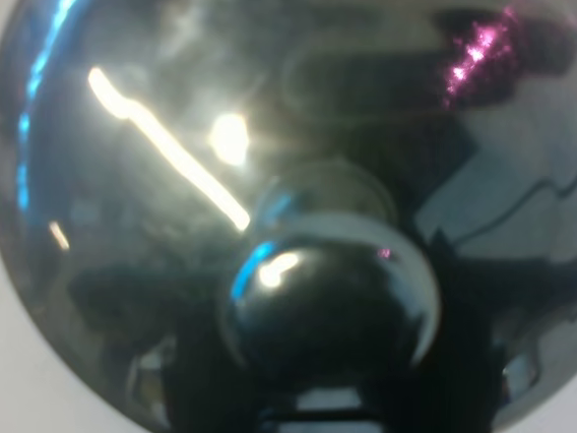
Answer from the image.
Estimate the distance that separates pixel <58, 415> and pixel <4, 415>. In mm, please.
20 mm.
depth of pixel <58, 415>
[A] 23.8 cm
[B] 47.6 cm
A
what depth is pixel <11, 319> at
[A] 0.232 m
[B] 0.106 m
A
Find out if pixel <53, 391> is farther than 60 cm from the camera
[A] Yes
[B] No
B
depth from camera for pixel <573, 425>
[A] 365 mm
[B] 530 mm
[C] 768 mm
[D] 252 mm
D
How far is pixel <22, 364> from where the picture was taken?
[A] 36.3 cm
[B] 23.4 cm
B
